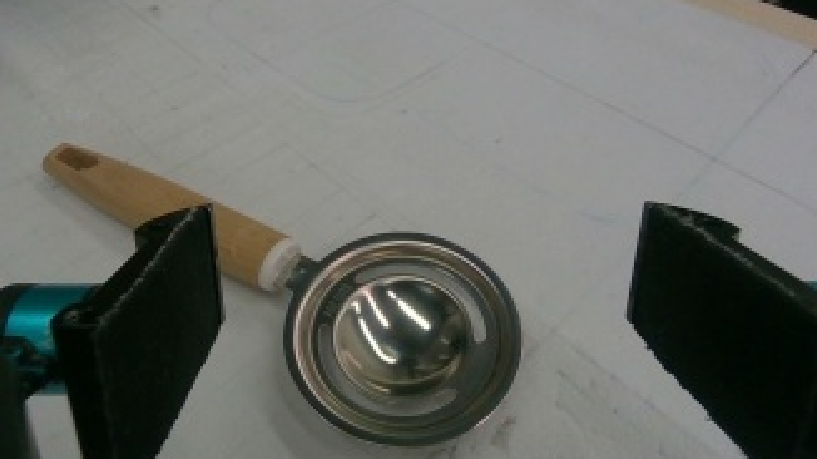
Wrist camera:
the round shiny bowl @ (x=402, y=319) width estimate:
7.1 cm
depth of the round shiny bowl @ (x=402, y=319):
17.5 cm
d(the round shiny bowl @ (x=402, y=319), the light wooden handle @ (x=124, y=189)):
11.3 cm
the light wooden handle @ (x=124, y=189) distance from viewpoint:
20.2 cm
